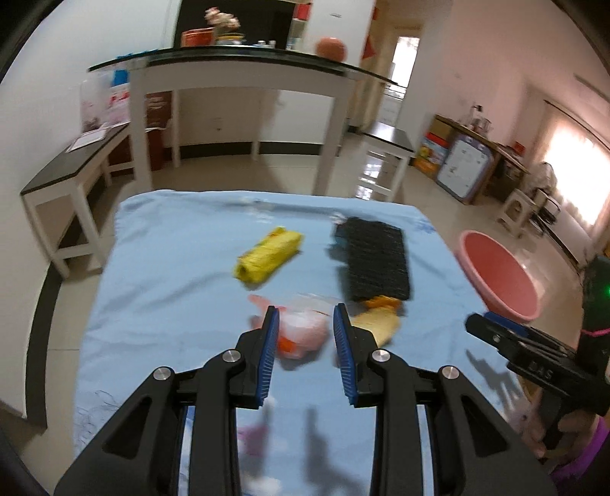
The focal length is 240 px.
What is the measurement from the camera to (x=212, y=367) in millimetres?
70

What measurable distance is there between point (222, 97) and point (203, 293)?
168.7 cm

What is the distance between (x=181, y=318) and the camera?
0.201 metres

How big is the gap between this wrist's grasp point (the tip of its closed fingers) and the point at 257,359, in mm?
54

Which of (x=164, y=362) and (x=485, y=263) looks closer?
(x=164, y=362)

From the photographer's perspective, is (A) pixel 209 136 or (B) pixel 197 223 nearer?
(B) pixel 197 223

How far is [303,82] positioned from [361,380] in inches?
27.56

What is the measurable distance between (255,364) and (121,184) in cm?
170.2

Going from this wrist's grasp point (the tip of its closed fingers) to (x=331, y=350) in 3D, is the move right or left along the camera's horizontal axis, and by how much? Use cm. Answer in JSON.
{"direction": "right", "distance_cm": 2.5}

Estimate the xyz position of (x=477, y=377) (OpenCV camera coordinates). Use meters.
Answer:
(0.202, 0.147, 0.188)

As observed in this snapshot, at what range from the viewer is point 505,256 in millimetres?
371

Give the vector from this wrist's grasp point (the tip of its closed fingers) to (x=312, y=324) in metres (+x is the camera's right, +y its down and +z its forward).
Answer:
(0.006, 0.025, 0.055)

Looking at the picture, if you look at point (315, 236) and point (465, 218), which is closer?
point (315, 236)

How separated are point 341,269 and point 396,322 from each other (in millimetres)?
104

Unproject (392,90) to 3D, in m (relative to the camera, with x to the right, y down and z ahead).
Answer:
(1.201, -2.217, 2.482)

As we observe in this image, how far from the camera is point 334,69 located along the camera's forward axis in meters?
0.509

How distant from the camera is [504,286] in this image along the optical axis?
37.2cm

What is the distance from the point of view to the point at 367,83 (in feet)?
8.716

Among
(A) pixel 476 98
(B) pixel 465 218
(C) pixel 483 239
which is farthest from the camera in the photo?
(A) pixel 476 98

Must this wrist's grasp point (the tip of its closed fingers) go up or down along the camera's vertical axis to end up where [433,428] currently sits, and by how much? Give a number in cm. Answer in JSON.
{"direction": "down", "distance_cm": 2.3}

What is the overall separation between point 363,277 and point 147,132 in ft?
5.387

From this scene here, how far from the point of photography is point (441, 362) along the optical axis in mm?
205

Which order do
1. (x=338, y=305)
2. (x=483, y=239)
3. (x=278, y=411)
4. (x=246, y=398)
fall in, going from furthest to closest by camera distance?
(x=483, y=239) > (x=278, y=411) > (x=338, y=305) > (x=246, y=398)

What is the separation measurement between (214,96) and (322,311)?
174.9 centimetres

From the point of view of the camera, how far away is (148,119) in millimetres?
1098

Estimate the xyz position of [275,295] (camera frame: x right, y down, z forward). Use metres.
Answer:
(-0.032, 0.046, 0.246)

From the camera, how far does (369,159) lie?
6.983 feet
